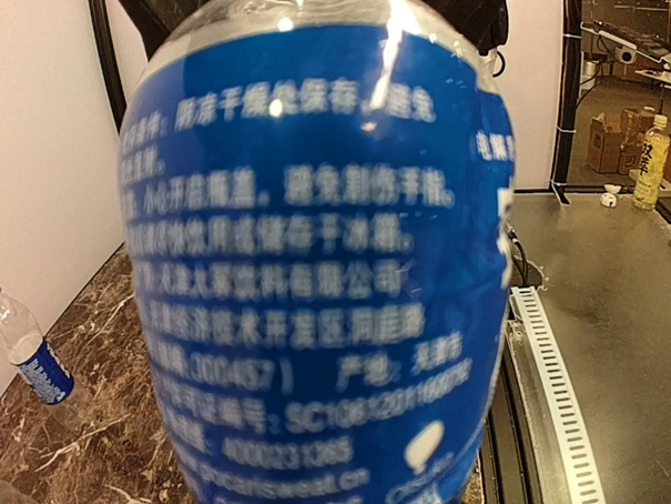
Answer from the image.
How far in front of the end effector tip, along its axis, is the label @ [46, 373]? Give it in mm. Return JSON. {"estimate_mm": 167}
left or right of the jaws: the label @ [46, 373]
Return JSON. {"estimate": "left"}
